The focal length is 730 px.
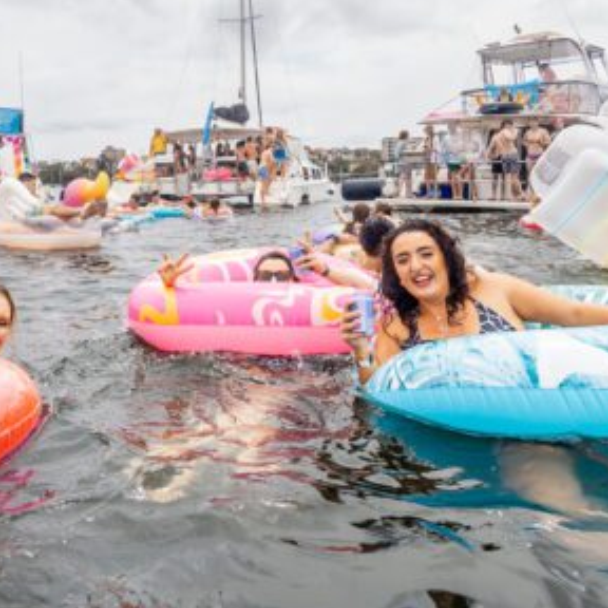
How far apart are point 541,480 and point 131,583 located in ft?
6.53

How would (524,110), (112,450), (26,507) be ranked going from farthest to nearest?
(524,110), (112,450), (26,507)

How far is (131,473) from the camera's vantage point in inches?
148

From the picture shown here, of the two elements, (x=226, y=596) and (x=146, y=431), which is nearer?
(x=226, y=596)

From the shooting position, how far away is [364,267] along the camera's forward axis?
769cm

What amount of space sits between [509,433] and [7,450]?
2.61m

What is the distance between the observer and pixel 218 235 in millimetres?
17891

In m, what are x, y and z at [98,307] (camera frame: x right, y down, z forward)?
(-2.40, 0.01, 8.33)

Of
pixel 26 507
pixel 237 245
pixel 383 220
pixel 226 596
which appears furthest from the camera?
pixel 237 245

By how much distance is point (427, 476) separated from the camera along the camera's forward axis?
383 cm

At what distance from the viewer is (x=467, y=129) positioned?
23543 mm

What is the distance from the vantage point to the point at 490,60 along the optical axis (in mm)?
26337

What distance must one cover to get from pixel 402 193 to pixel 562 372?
71.4 feet

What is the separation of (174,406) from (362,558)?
7.03ft

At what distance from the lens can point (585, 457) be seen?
13.1ft

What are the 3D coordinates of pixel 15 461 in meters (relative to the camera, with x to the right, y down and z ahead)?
(-1.52, 0.81, 3.84)

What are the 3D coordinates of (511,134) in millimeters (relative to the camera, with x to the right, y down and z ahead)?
(6071, -5113, 21774)

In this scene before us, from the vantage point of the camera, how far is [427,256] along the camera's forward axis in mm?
4300

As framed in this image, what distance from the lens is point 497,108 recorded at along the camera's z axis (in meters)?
22.7

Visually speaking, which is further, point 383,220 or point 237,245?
point 237,245

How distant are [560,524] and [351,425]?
147 cm

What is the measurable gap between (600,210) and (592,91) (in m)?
19.1

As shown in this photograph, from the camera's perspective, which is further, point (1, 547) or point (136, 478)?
point (136, 478)
